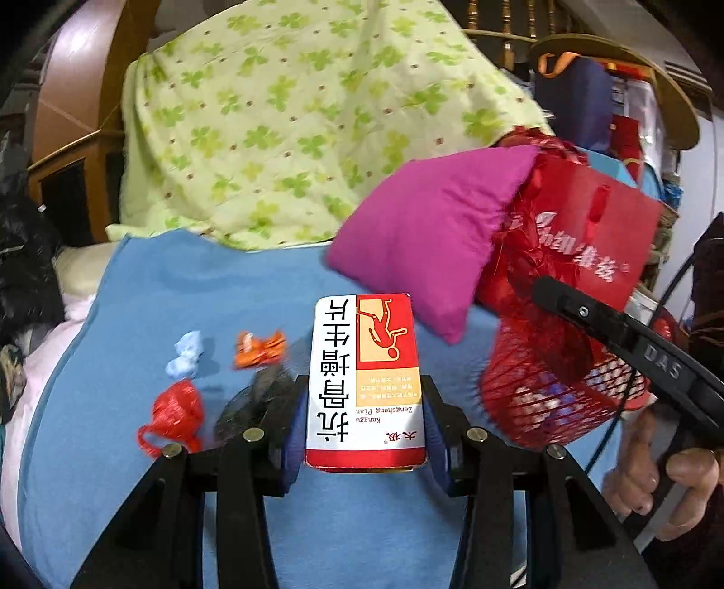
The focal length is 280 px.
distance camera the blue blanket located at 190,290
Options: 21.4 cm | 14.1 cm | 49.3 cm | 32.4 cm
49.3 cm

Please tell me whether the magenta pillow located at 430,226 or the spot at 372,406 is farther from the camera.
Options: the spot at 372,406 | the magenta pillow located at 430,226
the magenta pillow located at 430,226

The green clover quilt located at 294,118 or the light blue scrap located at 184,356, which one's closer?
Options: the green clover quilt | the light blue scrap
the light blue scrap

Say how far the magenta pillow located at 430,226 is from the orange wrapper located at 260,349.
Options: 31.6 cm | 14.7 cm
31.6 cm

